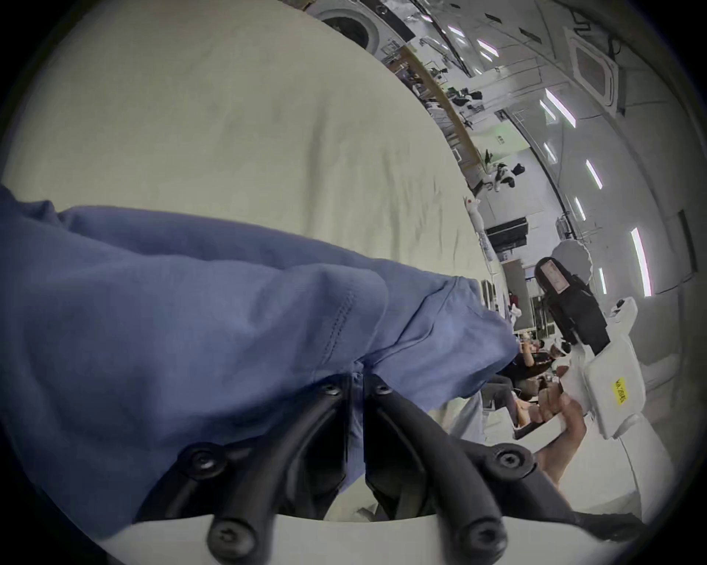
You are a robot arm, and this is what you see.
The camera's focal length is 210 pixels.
depth of the point at column 294, row 348
Answer in cm. Just the number.
Answer:
8.7
How far does the camera sit from the point at column 198, row 134? Answer in cm. Just the number.
Answer:
7.8
Nearer to camera: the point at column 376, row 165, or the point at column 356, row 180?
Answer:
point at column 356, row 180
Straight-line distance, the point at column 363, row 230 to the point at column 198, row 134? Answer in cm. Just the number.
Answer:
13.9
Tell me which of the point at column 253, row 243 and the point at column 363, row 230 sits nearer to the lens.
Answer:
point at column 253, row 243
